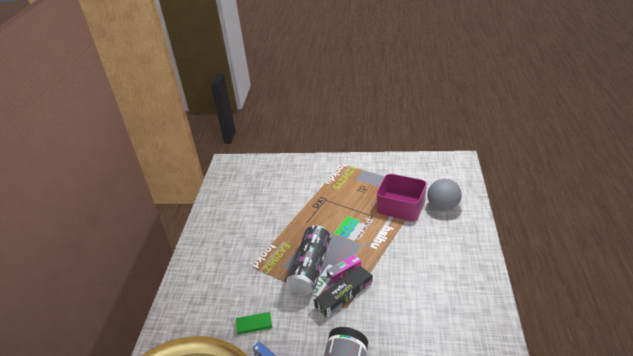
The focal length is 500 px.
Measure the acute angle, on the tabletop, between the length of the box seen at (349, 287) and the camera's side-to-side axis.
About 41 degrees.
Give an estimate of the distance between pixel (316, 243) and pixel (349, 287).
About 4.1 inches.
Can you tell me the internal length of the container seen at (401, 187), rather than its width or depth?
About 3.3 inches.
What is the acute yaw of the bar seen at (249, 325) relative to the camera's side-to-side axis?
About 11 degrees.
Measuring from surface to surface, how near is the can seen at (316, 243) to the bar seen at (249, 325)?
About 2.1 inches.
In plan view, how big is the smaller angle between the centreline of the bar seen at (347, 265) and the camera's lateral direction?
About 34 degrees.
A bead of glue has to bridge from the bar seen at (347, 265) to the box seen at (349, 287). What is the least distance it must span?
About 0.4 inches.
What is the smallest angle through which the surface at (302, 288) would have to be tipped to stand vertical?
About 0 degrees.
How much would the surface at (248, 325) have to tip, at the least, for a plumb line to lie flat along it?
About 89 degrees.
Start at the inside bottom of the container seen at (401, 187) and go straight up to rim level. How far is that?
About 1.9 inches.
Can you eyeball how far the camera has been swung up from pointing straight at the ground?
About 52 degrees.
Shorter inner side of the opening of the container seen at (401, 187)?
About 2.9 inches.
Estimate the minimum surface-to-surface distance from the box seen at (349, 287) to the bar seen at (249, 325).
About 3.1 inches.
